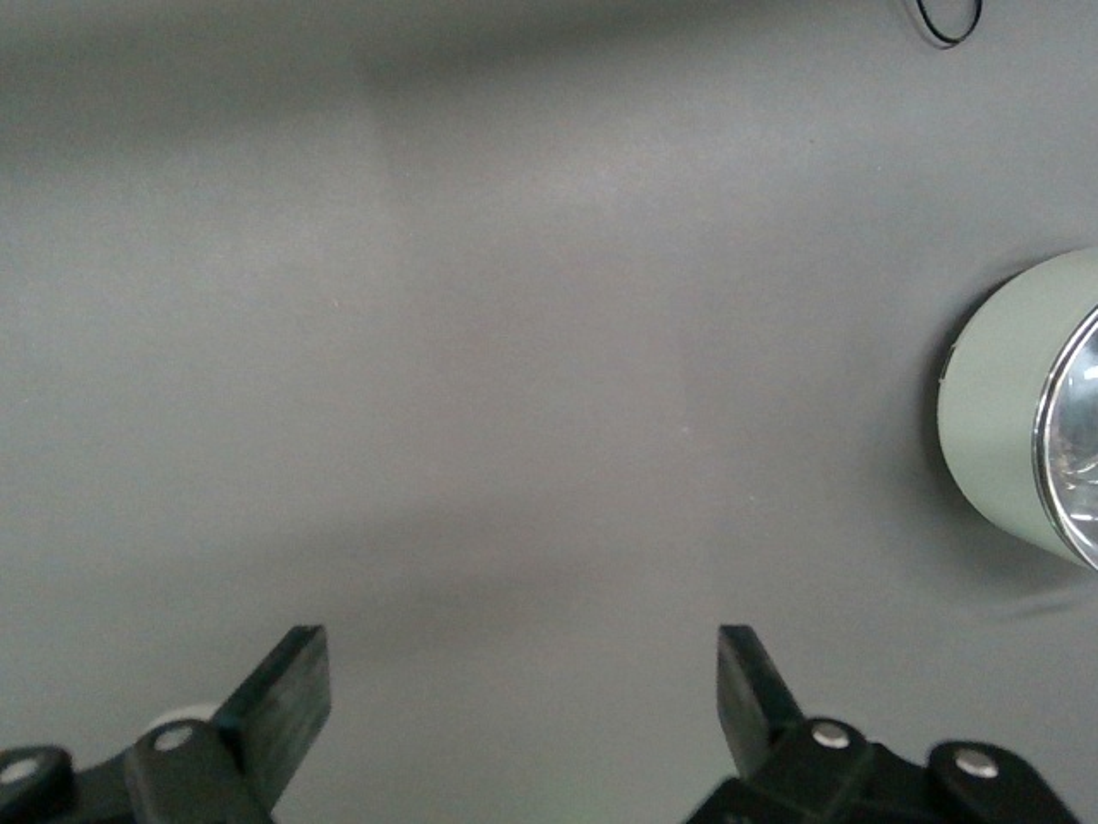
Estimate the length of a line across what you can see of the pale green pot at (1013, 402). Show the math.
Physical size ~ 20.5 cm
Edge pixels: (1017, 277), (1017, 536)
Apparent size = 536 - 277 = 259 px
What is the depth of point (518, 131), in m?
0.52
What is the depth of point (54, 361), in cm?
54.2
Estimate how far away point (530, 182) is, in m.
0.53
